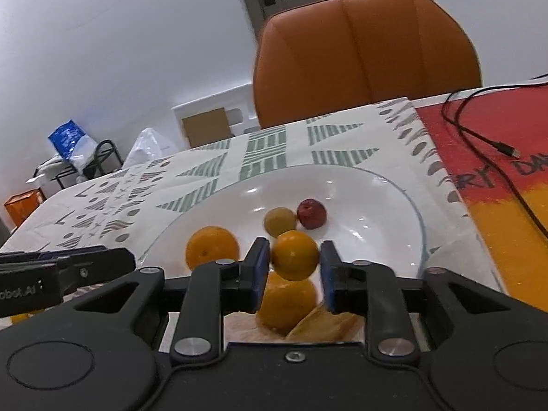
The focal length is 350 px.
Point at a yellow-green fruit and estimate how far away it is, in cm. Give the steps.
Position in the image: (279, 221)
Edge pixels: (264, 227), (295, 214)
Span in the image = sqrt((295 - 264)^2 + (227 - 214)^2) = 34 px
Real span ≈ 2.8 cm
Depth = focal length * real span / span in the image = 350 * 2.8 / 34 = 28.8 cm
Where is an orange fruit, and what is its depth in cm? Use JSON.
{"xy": [211, 243], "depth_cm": 24.7}
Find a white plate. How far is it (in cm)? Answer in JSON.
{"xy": [374, 222], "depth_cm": 24.7}
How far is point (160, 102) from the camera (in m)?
1.772
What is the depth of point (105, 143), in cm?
183.0
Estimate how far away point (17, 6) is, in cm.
146.6
